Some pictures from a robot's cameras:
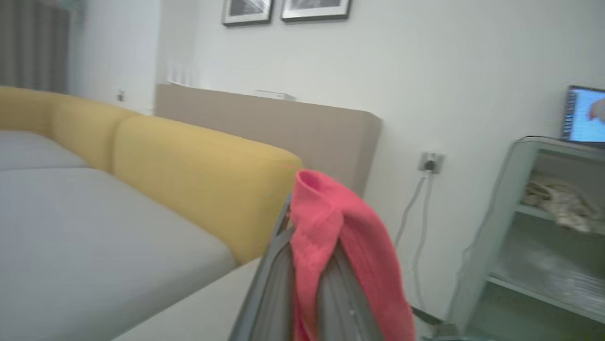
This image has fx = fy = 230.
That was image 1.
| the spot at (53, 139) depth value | 1.7 m |
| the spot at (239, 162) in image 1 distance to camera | 0.8 m |
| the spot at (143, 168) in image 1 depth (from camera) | 1.1 m |
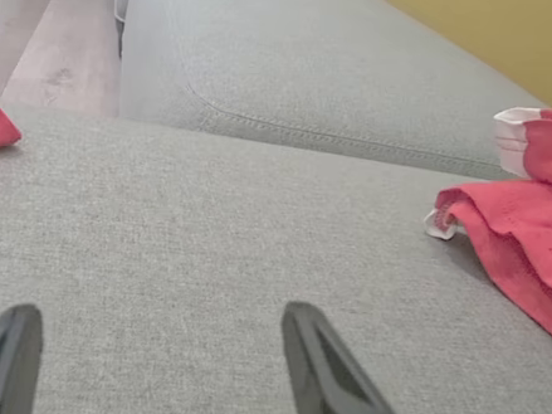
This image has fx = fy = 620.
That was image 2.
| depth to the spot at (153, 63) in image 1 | 1.5 m |
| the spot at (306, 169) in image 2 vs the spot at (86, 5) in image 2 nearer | The spot at (306, 169) in image 2 |
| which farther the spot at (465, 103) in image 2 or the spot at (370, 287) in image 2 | The spot at (465, 103) in image 2 |
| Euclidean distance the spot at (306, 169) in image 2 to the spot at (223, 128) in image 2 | 0.2 m |
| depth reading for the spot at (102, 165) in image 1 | 1.3 m |
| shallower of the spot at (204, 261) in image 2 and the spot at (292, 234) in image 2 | The spot at (204, 261) in image 2 |
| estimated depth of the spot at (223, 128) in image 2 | 0.6 m |
